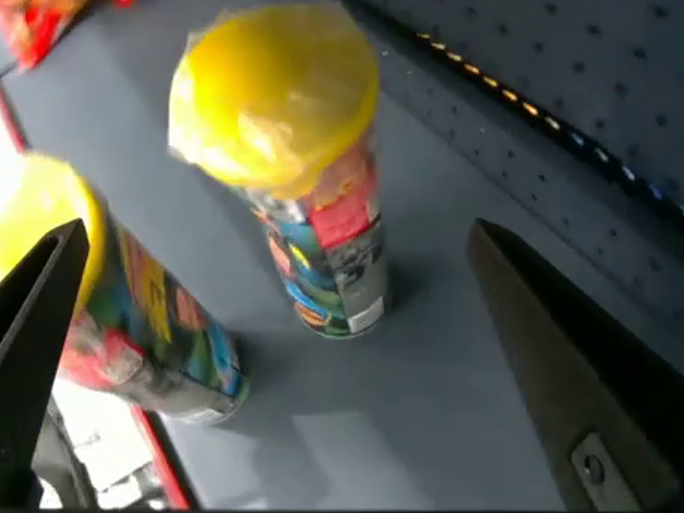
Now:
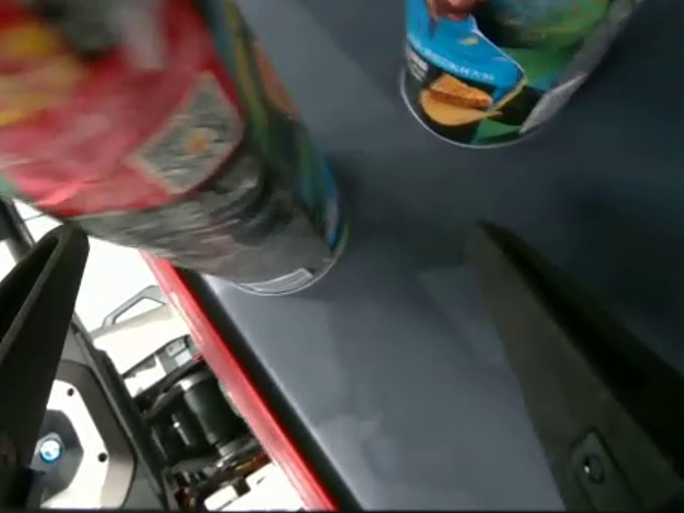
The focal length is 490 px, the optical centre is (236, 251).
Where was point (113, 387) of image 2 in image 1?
[87, 495]
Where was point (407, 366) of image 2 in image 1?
[279, 479]
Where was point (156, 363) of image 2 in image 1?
[133, 483]
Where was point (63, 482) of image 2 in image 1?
out of view
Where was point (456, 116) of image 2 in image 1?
[313, 321]
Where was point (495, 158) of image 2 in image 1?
[343, 345]
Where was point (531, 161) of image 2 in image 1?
[364, 349]
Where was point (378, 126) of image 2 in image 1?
[277, 317]
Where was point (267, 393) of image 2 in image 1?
[190, 493]
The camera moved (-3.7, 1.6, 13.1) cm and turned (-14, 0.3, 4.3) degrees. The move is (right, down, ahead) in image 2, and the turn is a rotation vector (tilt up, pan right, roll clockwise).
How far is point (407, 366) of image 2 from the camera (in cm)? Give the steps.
Match in image 1: (279, 479)
Lens distortion: small
With the camera's turn undone = (279, 479) rotated by (14, -0.3, -4.3) degrees = (285, 342)
Parallax in x = 285 − 407 = -122 px
Pixels from centre = 285 − 236 = 49 px
Depth = (focal length × move right − pixels from centre × move ahead) / parallax = (490 × (-3.7) − 49 × 13.1) / (-122) = (-1813 − 641.9) / (-122) = -2454.9 / (-122) = 20.1 cm
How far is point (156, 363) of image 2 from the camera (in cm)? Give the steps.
Match in image 1: (133, 483)
Lens distortion: small
With the camera's turn undone = (133, 483) rotated by (14, -0.3, -4.3) degrees = (151, 356)
Parallax in y = 356 − 363 = -7 px, too small to triangulate
Depth ≈ 105.0 cm
